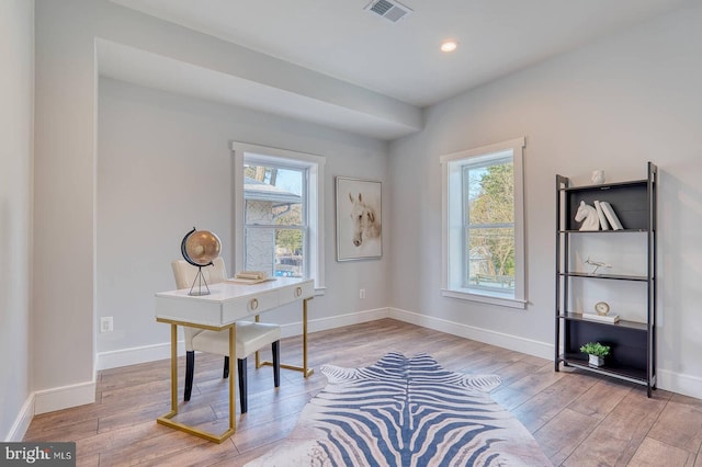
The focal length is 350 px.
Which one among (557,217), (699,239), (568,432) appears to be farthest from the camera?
(557,217)

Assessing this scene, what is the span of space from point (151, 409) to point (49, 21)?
261cm

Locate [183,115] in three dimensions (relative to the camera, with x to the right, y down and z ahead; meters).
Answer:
(-1.58, -1.12, 3.36)

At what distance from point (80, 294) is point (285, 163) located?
238 cm

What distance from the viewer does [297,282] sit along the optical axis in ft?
8.99

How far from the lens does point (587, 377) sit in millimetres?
2846

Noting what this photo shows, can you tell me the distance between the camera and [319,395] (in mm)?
2523

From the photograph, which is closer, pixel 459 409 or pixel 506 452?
pixel 506 452

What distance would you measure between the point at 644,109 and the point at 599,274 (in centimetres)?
132

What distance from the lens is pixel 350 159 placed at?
459cm

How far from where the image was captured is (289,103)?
358cm

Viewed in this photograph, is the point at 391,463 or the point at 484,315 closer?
the point at 391,463

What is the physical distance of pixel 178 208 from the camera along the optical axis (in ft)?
11.0

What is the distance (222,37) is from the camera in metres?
2.90

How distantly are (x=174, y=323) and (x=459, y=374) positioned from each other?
2.20 metres

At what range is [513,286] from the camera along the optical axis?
3.72 m

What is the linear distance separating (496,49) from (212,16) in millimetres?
2341

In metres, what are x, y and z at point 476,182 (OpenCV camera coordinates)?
(1.45, -0.59, 4.09)

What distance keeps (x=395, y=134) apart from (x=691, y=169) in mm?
2917

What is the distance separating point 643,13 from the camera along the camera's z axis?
2.61 m

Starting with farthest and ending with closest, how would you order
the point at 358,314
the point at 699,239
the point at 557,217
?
the point at 358,314 > the point at 557,217 > the point at 699,239

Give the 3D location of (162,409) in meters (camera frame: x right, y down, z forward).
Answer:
(-1.23, 1.15, 2.32)

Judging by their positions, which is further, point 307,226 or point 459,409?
point 307,226
